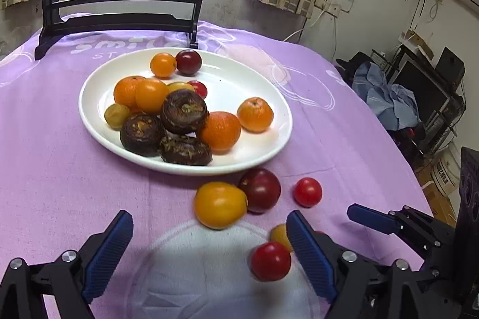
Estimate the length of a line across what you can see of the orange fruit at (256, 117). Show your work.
Physical size ≈ 4.2 cm
Endpoints: (245, 100), (265, 130)
Size in the image = √((265 - 245)² + (130 - 100)²) = 36 px
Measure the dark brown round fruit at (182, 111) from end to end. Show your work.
Physical size ≈ 4.1 cm
Endpoints: (166, 129), (198, 95)
Size in the image = √((198 - 166)² + (129 - 95)²) = 47 px
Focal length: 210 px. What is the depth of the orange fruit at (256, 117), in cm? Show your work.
Distance from the camera = focal length × physical size / size in the image = 210 × 4.2 / 36 = 24.5 cm
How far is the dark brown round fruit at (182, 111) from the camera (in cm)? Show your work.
Distance from the camera = focal length × physical size / size in the image = 210 × 4.1 / 47 = 18.3 cm
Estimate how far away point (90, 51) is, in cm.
32.0
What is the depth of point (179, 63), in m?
0.292
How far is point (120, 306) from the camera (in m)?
0.112
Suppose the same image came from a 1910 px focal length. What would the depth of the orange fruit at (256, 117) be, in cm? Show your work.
Distance from the camera = focal length × physical size / size in the image = 1910 × 4.2 / 36 = 222.8 cm
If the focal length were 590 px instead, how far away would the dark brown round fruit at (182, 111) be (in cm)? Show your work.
Distance from the camera = focal length × physical size / size in the image = 590 × 4.1 / 47 = 51.5 cm
